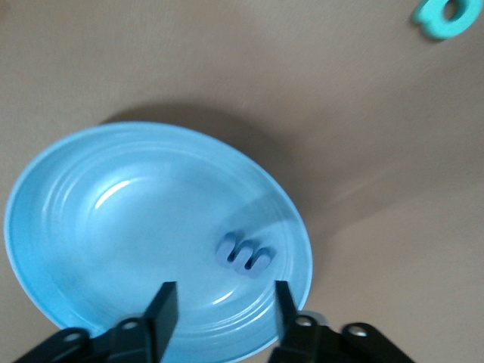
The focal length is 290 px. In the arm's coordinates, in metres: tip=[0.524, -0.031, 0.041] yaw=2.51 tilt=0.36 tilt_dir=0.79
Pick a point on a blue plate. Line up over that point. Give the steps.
Blue plate: pixel (125, 209)
Spot straight below the gripper: (232, 250)
Offset right in the picture ~ -0.070 m
Offset up in the picture ~ 0.030 m
Picture right, in the arm's axes = (cos(yaw), sin(yaw)) = (cos(2.51), sin(2.51)) = (-0.807, 0.590)
Picture up, in the arm's axes = (-sin(yaw), cos(yaw)) = (-0.590, -0.807)
Move = offset right * picture right + offset up * picture up = -0.070 * (-0.807, 0.590) + 0.030 * (-0.590, -0.807) = (0.039, -0.066) m
Target = tip + move = (0.524, -0.031) + (0.039, -0.066) = (0.563, -0.097) m
Length of the move = sqrt(0.039**2 + (-0.066)**2) = 0.077 m
Lined up to begin with (within 0.02 m)? 0.077 >= 0.02, so no
